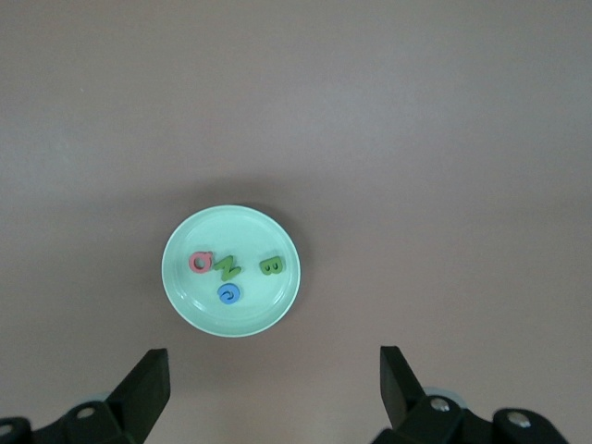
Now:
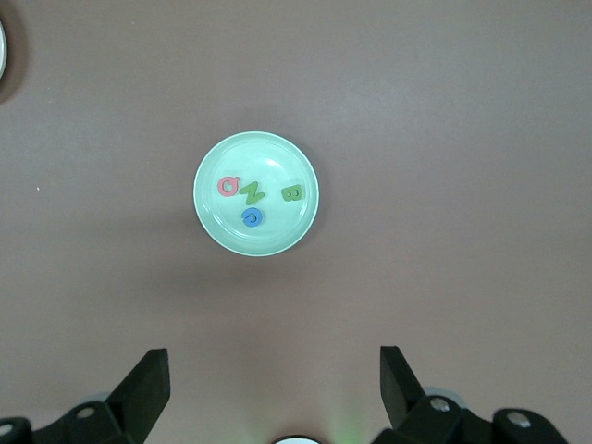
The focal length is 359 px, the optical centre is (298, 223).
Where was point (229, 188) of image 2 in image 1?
[202, 264]
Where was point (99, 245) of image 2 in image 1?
[61, 334]
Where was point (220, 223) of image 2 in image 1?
[194, 303]
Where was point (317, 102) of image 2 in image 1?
[292, 165]
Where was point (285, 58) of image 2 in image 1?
[253, 120]
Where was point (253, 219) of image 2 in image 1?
[231, 296]
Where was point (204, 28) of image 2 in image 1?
[160, 92]
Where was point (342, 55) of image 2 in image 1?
[316, 114]
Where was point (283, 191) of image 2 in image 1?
[261, 264]
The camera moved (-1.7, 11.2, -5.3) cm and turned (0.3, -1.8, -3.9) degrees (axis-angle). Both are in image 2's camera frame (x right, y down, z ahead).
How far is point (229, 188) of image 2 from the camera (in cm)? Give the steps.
Same point in image 1: (202, 264)
Lens distortion: small
Corrected for the turn = (202, 264) rotated by (-0.3, 1.8, 3.9) degrees = (211, 259)
Shift in y = 259 - 188 = 71 px
Pixels from centre = 259 - 223 = 36 px
Depth = (focal length * move down - pixels from centre * move ahead) / shift = (359 * 11.2 - 36 * (-5.3)) / 71 = (4020.8 - (-190.8)) / 71 = 4211.6 / 71 = 59.3 cm
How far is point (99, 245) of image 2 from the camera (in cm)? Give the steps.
Same point in image 1: (61, 334)
Lens distortion: small
Corrected for the turn = (61, 334) rotated by (-0.3, 1.8, 3.9) degrees = (70, 318)
Shift in y = 318 - 245 = 73 px
Pixels from centre = 318 - 223 = 95 px
Depth = (focal length * move down - pixels from centre * move ahead) / shift = (359 * 11.2 - 95 * (-5.3)) / 73 = (4020.8 - (-503.5)) / 73 = 4524.3 / 73 = 62.0 cm
